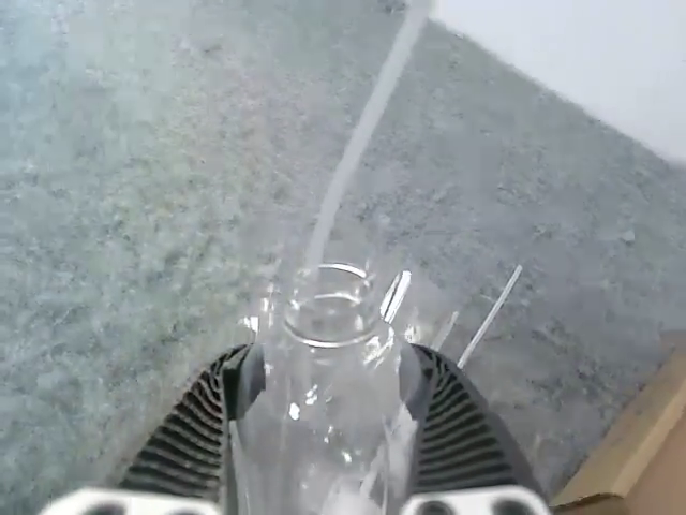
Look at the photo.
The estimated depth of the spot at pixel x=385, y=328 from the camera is 0.246 m.
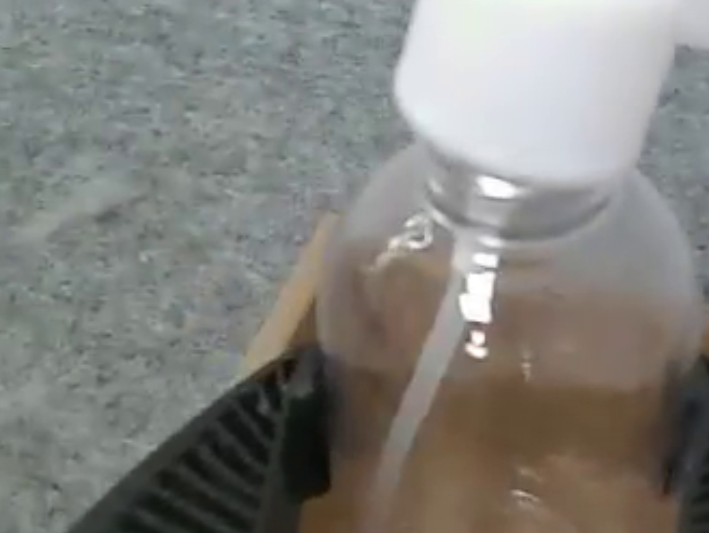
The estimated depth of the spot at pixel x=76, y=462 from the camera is 0.196 m.
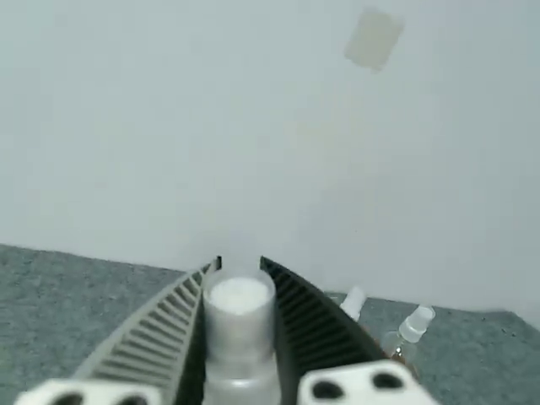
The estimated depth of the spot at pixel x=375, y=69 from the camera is 0.462 m.
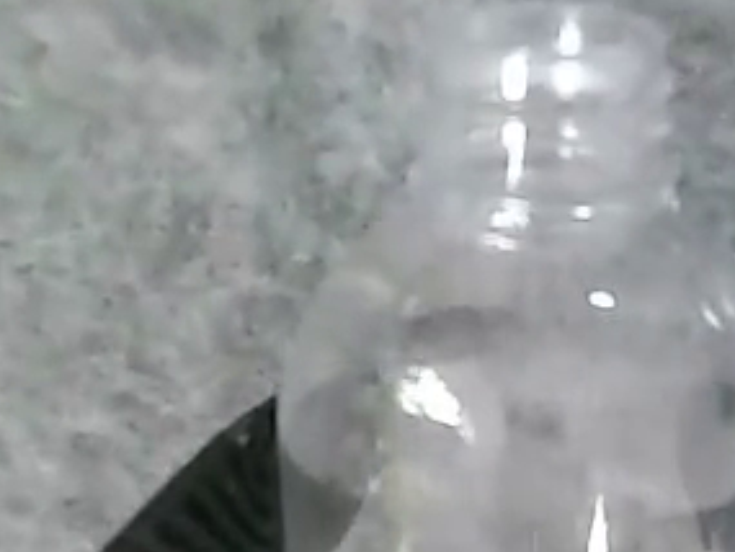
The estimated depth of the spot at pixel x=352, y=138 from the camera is 0.110 m.
